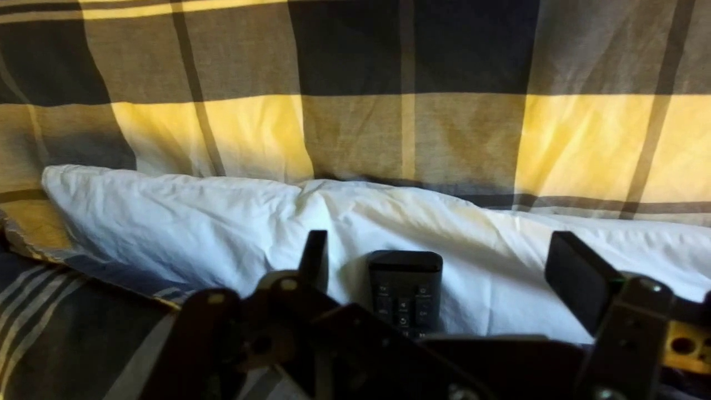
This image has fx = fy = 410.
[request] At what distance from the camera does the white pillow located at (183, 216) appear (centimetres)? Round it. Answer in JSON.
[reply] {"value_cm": 29}
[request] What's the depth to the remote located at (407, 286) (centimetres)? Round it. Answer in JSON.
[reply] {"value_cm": 27}
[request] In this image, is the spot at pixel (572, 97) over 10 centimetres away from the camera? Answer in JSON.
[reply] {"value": true}
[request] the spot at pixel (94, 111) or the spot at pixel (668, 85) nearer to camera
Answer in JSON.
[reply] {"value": "spot at pixel (668, 85)"}
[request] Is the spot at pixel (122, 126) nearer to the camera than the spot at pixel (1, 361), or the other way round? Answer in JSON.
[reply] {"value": "spot at pixel (1, 361)"}
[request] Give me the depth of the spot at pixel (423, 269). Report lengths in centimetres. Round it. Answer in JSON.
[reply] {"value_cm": 27}
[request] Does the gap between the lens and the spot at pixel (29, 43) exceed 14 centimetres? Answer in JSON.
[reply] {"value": true}
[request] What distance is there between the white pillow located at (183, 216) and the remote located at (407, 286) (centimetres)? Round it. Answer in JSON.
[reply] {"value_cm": 16}
